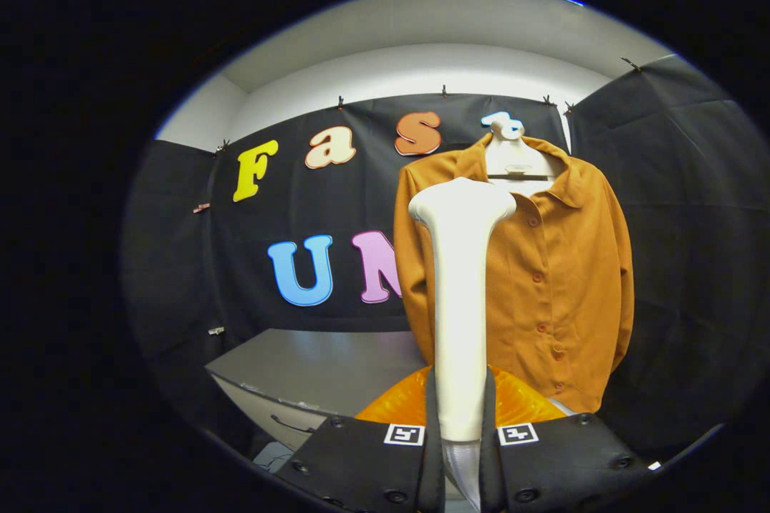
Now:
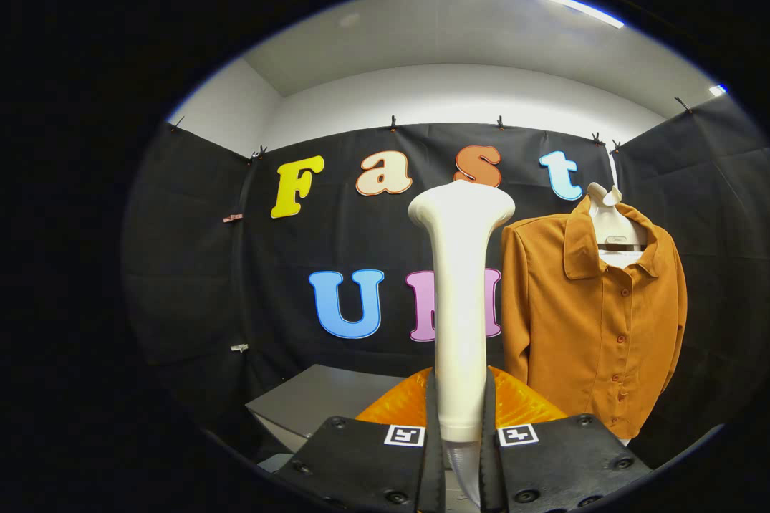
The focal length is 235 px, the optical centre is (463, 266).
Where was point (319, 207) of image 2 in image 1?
[274, 185]
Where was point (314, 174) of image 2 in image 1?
[269, 157]
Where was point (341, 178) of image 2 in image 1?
[292, 157]
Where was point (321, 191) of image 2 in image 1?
[276, 171]
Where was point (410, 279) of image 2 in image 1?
[356, 240]
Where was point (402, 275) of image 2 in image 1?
[348, 237]
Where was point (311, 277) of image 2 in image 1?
[270, 250]
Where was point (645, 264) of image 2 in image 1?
[557, 192]
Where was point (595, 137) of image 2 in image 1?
[546, 99]
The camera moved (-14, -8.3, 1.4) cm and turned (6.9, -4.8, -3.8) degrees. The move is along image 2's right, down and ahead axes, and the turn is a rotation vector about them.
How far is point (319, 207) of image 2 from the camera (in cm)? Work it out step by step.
In image 1: (274, 185)
Lens distortion: too large to triangulate
Depth by eye: about 80.1 cm
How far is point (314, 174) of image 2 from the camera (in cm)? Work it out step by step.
In image 1: (269, 157)
Lens distortion: too large to triangulate
Depth by eye: about 79.4 cm
